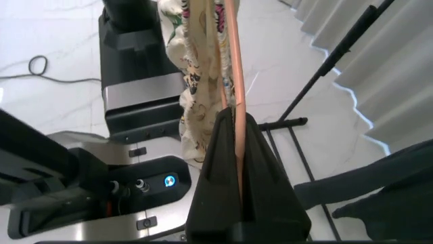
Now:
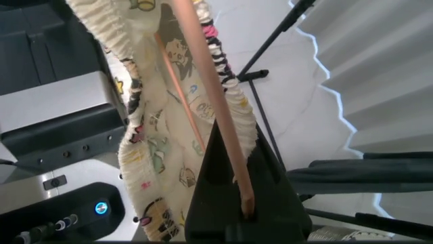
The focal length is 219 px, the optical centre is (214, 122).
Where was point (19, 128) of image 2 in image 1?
[119, 108]
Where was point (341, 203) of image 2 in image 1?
out of view
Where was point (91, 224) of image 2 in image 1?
[159, 193]
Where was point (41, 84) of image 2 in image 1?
[139, 79]
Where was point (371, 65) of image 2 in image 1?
[418, 113]
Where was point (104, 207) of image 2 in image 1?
[172, 180]
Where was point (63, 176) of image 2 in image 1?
[144, 148]
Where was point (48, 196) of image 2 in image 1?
[131, 162]
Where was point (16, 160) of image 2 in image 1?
[109, 136]
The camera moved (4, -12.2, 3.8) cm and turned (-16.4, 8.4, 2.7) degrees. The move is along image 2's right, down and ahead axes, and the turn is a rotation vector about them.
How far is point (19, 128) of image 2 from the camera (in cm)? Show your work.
Same point in image 1: (119, 108)
Lens distortion: small
Corrected for the turn = (119, 108) rotated by (16.4, -8.4, -2.7) degrees = (68, 44)
Shift in y = 44 - 128 = -84 px
Pixels from centre = 44 - 122 = -78 px
Depth = (focal length × move down - pixels from centre × move ahead) / shift = (219 × (-12.2) - (-78) × 3.8) / (-84) = (-2671.8 - (-296.4)) / (-84) = -2375.4 / (-84) = 28.3 cm
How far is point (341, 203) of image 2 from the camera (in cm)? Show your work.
Same point in image 1: out of view, so can't triangulate
Depth by eye ≈ 123.5 cm
